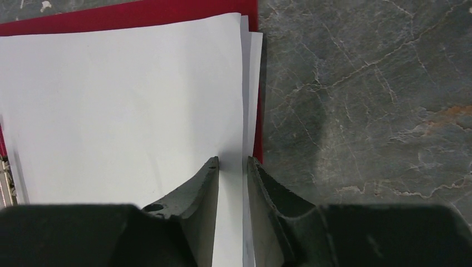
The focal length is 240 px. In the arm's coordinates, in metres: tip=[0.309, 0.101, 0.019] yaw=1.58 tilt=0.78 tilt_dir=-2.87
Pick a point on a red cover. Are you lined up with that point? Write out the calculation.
Red cover: pixel (143, 13)
Where the gripper would land, going straight down: (236, 158)
Gap right in the picture ~ -0.063 m
Gap up in the picture ~ 0.095 m
Picture right, in the arm's axes = (cos(yaw), sin(yaw)) = (cos(1.58), sin(1.58)) = (-0.009, 1.000)
Picture up, in the arm's axes = (-sin(yaw), cos(yaw)) = (-1.000, -0.009)
Move = gap right * picture right + gap up * picture up = -0.063 * (-0.009, 1.000) + 0.095 * (-1.000, -0.009) = (-0.094, -0.064) m
Target = tip + move = (0.309, 0.101) + (-0.094, -0.064) = (0.215, 0.037) m
Distance to move = sqrt((-0.094)**2 + (-0.064)**2) = 0.114 m
Lined up (within 0.02 m)? 0.114 >= 0.02, so no
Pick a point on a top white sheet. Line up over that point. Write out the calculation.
Top white sheet: pixel (120, 118)
Where the gripper would land, going straight down: (236, 158)
Gap right in the picture ~ -0.088 m
Gap up in the picture ~ 0.025 m
Picture right, in the arm's axes = (cos(yaw), sin(yaw)) = (cos(1.58), sin(1.58)) = (-0.009, 1.000)
Picture up, in the arm's axes = (-sin(yaw), cos(yaw)) = (-1.000, -0.009)
Move = gap right * picture right + gap up * picture up = -0.088 * (-0.009, 1.000) + 0.025 * (-1.000, -0.009) = (-0.024, -0.088) m
Target = tip + move = (0.309, 0.101) + (-0.024, -0.088) = (0.285, 0.013) m
Distance to move = sqrt((-0.024)**2 + (-0.088)**2) = 0.091 m
Lined up already (within 0.02 m)? 0.091 >= 0.02, so no
